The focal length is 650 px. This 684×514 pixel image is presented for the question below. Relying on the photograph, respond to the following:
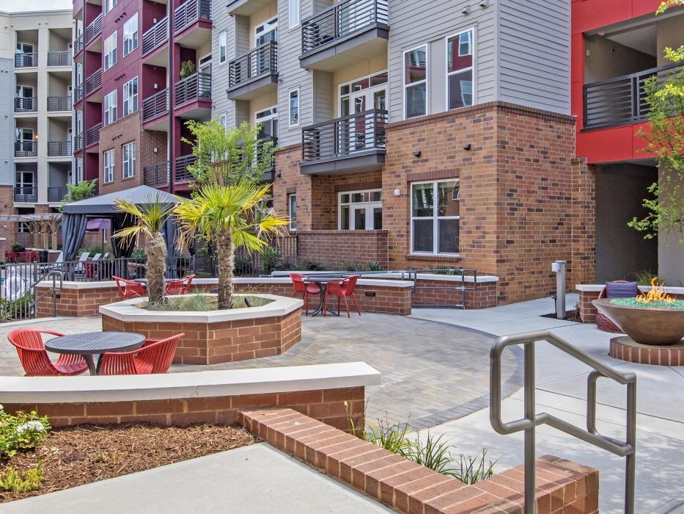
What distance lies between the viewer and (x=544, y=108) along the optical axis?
15.5 metres

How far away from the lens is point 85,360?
6.48 m

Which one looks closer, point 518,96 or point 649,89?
point 649,89

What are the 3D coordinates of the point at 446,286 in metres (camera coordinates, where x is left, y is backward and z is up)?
(-2.37, -14.50, -0.67)

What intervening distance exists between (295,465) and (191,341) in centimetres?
448

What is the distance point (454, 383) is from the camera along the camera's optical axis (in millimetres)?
7135

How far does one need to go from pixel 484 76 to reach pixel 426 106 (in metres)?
1.98

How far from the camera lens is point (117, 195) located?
15.6 m

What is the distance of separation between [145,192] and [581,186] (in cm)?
1114

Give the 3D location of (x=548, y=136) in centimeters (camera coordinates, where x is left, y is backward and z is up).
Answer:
(-509, -1562, 296)

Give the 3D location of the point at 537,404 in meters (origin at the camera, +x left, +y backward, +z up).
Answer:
(-1.89, -6.12, -1.42)

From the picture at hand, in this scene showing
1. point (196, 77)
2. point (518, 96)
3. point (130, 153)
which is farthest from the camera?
point (130, 153)

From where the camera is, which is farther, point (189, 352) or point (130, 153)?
point (130, 153)

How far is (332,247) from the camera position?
62.2 ft

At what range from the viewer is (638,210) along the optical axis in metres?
17.8

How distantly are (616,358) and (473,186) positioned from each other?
292 inches

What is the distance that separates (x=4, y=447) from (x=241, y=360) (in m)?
4.53

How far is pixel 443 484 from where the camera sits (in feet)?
11.4

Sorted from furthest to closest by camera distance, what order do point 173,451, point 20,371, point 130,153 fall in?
1. point 130,153
2. point 20,371
3. point 173,451

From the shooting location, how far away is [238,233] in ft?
30.8

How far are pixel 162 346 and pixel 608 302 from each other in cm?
583

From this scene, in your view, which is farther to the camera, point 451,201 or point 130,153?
point 130,153

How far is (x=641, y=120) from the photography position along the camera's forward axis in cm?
1423
